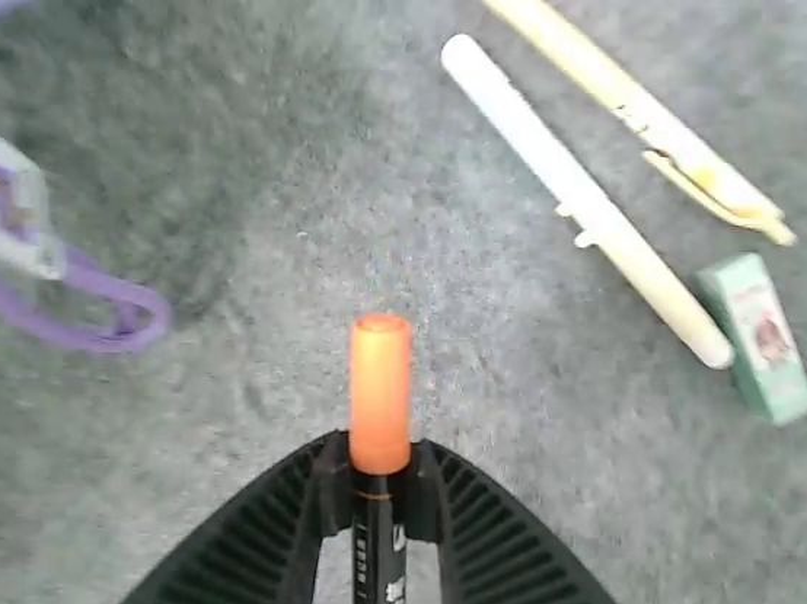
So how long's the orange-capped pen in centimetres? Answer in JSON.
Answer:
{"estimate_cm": 3.1}
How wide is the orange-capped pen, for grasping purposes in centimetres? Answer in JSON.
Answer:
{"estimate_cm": 1.1}
